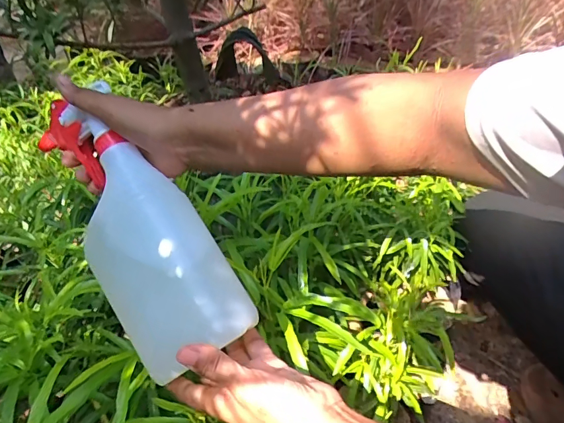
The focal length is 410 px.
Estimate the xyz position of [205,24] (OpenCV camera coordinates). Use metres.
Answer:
(-0.311, -0.766, 1.680)

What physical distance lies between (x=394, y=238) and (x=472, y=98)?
0.30 metres

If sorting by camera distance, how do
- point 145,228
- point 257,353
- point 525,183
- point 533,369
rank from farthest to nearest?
point 533,369
point 257,353
point 145,228
point 525,183

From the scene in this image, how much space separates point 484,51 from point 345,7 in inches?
21.55

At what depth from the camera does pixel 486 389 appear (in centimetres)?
69.4

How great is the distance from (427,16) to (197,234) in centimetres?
139.9

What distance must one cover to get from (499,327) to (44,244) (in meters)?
0.77

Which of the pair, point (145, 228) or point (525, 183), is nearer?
point (525, 183)

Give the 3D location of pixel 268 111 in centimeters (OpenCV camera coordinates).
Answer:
(-1.1, -8.2, 33.5)

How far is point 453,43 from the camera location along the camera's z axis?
1375mm

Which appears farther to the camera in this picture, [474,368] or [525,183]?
[474,368]

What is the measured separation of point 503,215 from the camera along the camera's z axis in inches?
23.11

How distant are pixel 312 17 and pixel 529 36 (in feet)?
2.56

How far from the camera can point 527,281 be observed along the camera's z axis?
1.875 ft

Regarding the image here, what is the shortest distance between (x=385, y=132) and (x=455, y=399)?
1.859ft

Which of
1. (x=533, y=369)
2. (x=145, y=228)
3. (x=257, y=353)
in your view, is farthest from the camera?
(x=533, y=369)

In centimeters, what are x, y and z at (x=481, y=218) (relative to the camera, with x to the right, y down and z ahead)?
(29.0, 1.0, 59.8)

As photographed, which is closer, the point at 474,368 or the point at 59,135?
the point at 59,135

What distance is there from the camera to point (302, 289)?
1.465 feet

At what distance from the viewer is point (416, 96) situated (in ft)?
1.06

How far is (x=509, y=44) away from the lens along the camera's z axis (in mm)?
1238

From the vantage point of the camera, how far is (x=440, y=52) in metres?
1.40

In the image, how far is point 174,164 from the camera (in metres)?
0.36
